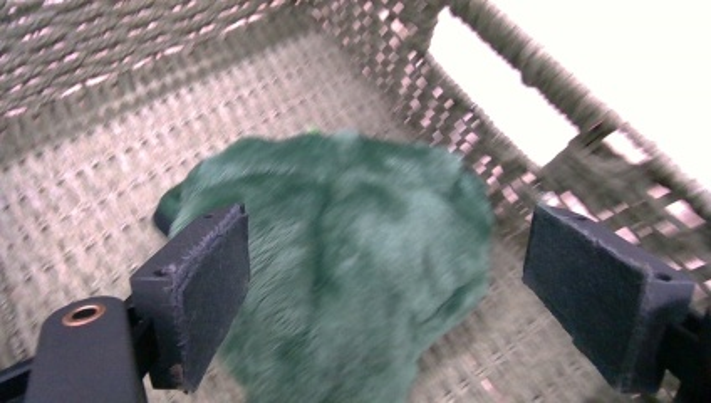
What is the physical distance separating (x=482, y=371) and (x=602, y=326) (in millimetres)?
139

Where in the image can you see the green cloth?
(352, 252)

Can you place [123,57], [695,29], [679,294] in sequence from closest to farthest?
[679,294] < [123,57] < [695,29]

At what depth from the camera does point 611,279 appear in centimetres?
6.9

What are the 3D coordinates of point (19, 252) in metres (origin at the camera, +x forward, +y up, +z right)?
(0.212, -0.030, -0.197)

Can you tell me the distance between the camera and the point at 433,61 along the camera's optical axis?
18.9 cm

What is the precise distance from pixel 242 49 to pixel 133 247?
0.162 m

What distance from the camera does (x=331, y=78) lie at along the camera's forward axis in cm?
26.6

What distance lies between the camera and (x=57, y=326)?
0.057 m

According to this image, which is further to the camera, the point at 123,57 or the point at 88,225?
the point at 123,57

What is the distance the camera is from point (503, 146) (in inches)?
6.84

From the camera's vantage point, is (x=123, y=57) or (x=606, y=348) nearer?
(x=606, y=348)

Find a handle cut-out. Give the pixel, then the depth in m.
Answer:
(503, 93), 0.269 m

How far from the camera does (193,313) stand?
6.8 cm

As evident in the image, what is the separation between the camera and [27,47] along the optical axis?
0.729 feet

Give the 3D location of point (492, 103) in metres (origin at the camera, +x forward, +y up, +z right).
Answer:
(0.265, 0.072, 0.100)

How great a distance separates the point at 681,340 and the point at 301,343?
0.116 metres

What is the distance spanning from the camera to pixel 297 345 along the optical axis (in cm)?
14.2

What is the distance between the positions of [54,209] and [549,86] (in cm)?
27.7
